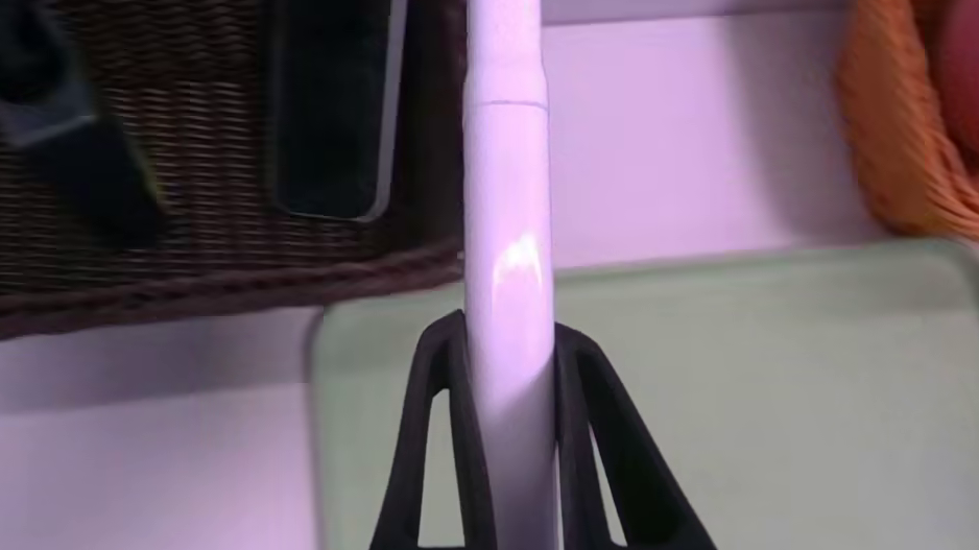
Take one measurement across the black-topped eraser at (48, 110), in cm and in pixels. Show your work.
Real size ≈ 3.9 cm
Endpoints: (4, 138), (90, 84)
Apparent size = √((90 − 4)² + (138 − 84)²) = 102 px
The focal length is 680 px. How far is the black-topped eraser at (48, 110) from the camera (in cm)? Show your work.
Depth = focal length × real size / apparent size = 680 × 3.9 / 102 = 26.0 cm
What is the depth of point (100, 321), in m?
0.274
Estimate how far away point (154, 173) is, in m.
0.370
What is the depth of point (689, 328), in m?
0.374
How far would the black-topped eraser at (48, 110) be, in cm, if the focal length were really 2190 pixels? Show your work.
Depth = focal length × real size / apparent size = 2190 × 3.9 / 102 = 83.7 cm
